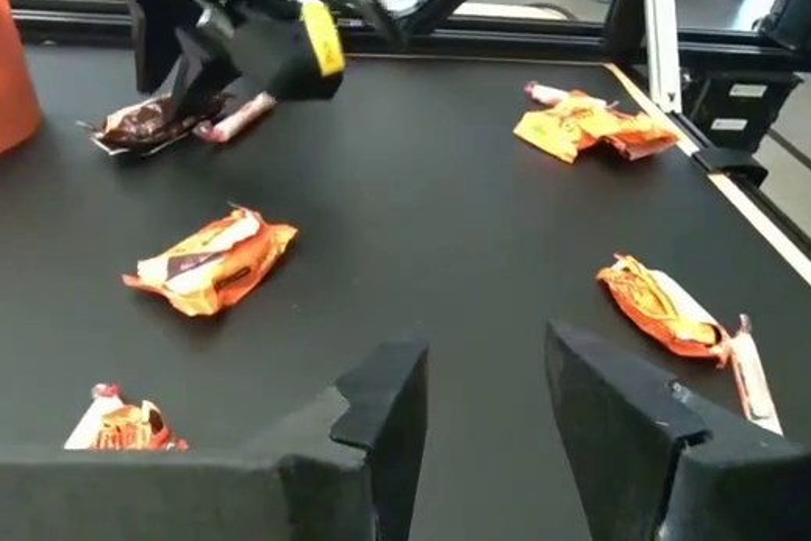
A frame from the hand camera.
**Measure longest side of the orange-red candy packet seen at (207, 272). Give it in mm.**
74 mm

